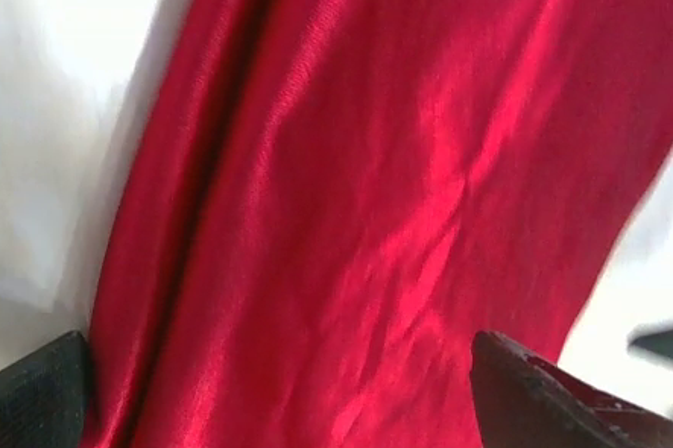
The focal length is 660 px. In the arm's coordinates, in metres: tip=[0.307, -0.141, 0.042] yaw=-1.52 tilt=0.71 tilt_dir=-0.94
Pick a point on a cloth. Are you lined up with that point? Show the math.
Cloth: pixel (450, 59)
Going straight down, the gripper lands at: (232, 310)
Gap right in the image: about 0.075 m
Gap up in the image: about 0.051 m
Image right, in the arm's axes = (cos(yaw), sin(yaw)) = (cos(-1.52), sin(-1.52)) = (0.051, -0.999)
Image up, in the arm's axes = (-sin(yaw), cos(yaw)) = (0.999, 0.051)
Move = gap right * image right + gap up * image up = 0.075 * (0.051, -0.999) + 0.051 * (0.999, 0.051) = (0.055, -0.072) m
Goal = tip + move = (0.307, -0.141) + (0.055, -0.072) = (0.362, -0.213) m
Length of the move = sqrt(0.055^2 + (-0.072)^2) = 0.091 m
Lined up (within 0.02 m)? 0.091 >= 0.02, so no
